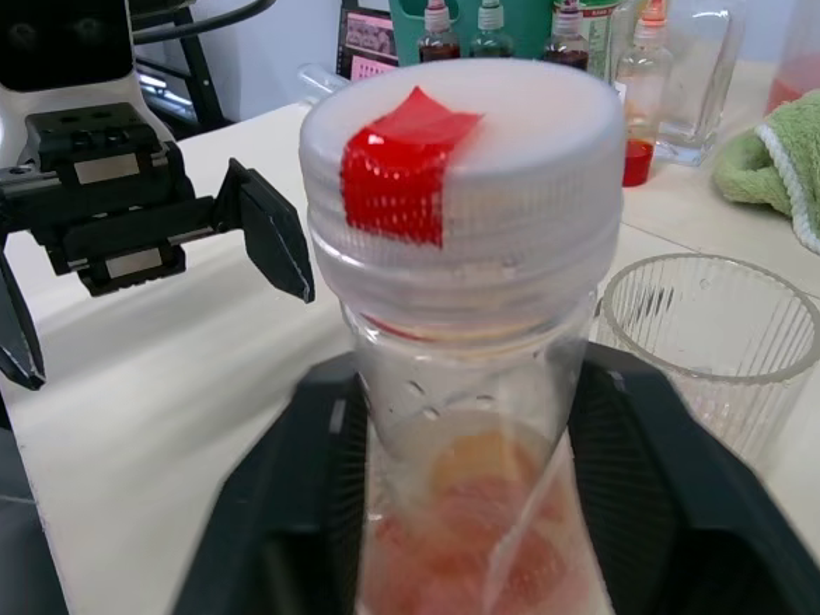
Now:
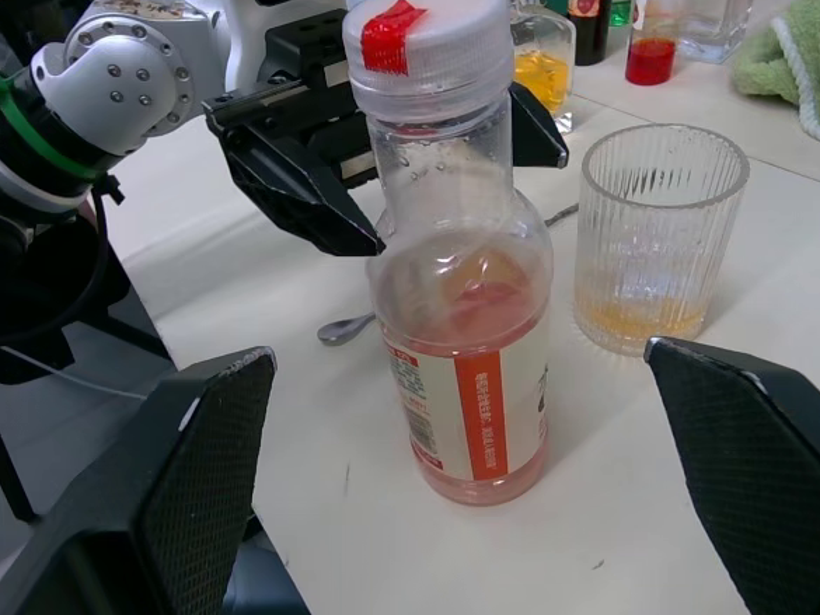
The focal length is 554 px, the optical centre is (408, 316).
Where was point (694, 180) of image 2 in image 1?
[739, 320]
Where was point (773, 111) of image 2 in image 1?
[761, 220]
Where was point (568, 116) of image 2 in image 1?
hidden
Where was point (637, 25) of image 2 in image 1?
hidden
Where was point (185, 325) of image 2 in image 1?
[64, 488]
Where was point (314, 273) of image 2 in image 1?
[245, 412]
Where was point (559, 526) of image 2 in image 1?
out of view
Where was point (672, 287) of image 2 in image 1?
hidden
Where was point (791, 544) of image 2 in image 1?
on the gripper
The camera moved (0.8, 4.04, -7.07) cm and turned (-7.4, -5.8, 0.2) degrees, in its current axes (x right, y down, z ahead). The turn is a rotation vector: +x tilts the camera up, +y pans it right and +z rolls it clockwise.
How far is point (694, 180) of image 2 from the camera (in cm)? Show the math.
Match in image 1: (739, 320)
Lens distortion: small
Without the rotation = (739, 320) rotated by (7.4, 5.8, -0.2) degrees = (823, 244)
Shift in x = 823 - 694 = 129 px
Pixels from centre = 823 - 408 = 415 px
Depth = (focal length * move right - pixels from centre * move ahead) / shift = (554 * 0.8 - 415 * (-7.07)) / 129 = (443.2 - (-2934.05)) / 129 = 3377.25 / 129 = 26.2 cm
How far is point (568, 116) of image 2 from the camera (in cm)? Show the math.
Match in image 1: hidden, so can't triangulate
Estimated depth: about 44.0 cm
